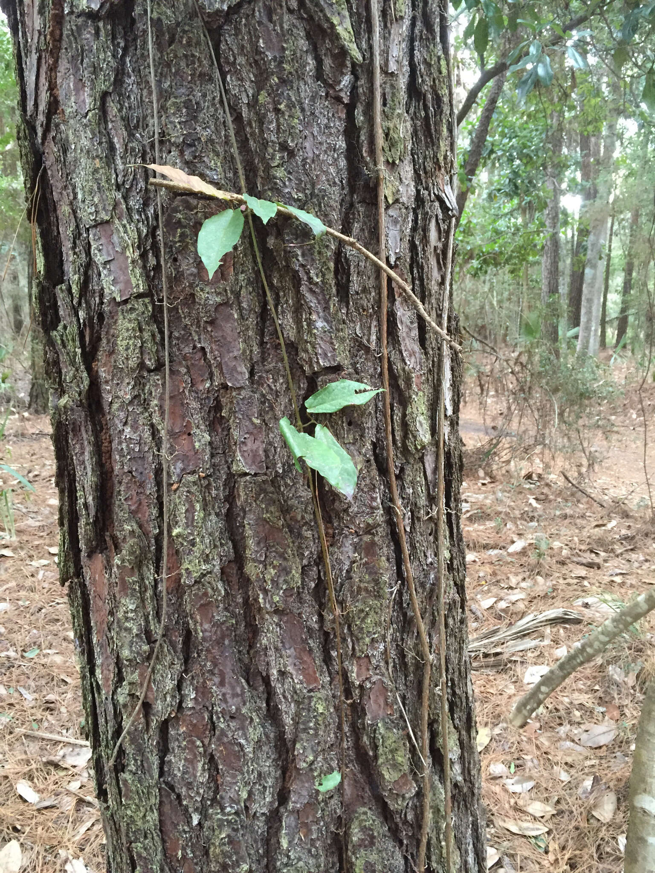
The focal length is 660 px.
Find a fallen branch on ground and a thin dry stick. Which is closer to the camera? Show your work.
Fallen branch on ground: at (52, 737), depth ~ 135.5 cm
Thin dry stick: at (330, 234), depth ~ 63.5 cm
Comparison: 63.5 < 135.5
Closer to the camera: thin dry stick
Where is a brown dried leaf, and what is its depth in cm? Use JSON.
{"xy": [189, 180], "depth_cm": 59.3}
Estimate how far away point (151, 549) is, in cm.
67.2
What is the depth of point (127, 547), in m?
0.68
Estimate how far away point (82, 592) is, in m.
0.73
